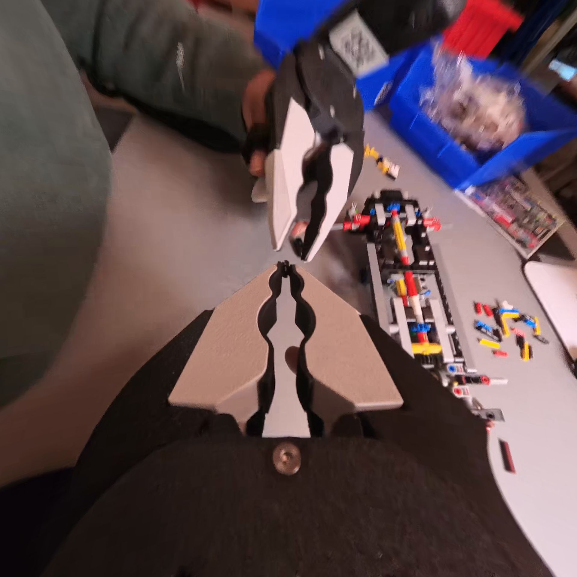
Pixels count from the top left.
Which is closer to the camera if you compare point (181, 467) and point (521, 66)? point (181, 467)
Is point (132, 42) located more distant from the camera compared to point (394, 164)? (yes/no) no
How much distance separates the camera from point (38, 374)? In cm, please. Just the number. 15.9
